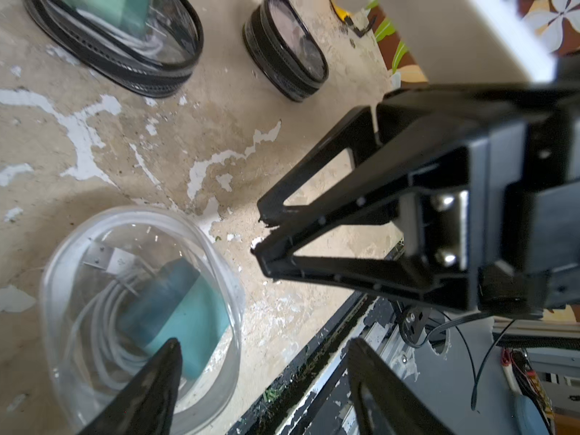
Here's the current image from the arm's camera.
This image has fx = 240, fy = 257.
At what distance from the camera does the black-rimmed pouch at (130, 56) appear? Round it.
14 cm
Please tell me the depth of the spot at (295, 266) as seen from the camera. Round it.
10 cm
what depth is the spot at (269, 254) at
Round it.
10 cm
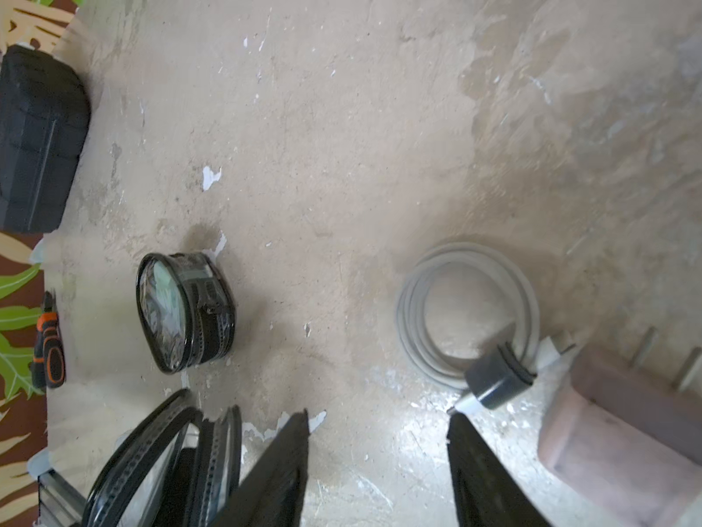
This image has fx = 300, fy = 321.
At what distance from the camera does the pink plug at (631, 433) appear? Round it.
9 cm
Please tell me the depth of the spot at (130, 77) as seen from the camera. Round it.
39 cm
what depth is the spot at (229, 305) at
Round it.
26 cm
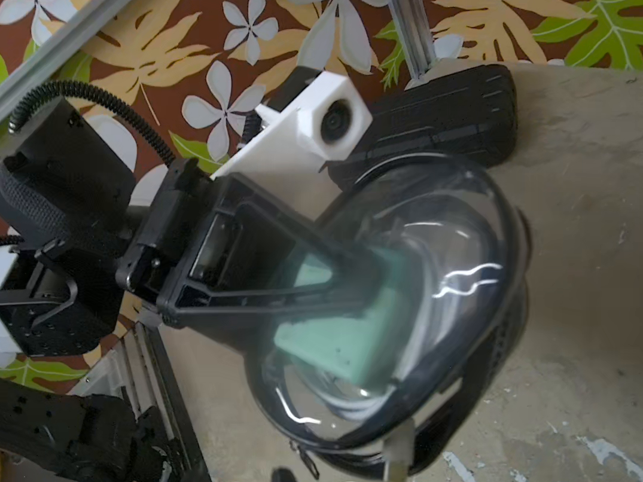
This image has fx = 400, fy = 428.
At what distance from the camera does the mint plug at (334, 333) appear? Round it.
14 cm
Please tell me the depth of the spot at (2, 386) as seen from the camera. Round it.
34 cm
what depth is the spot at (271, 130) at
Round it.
21 cm
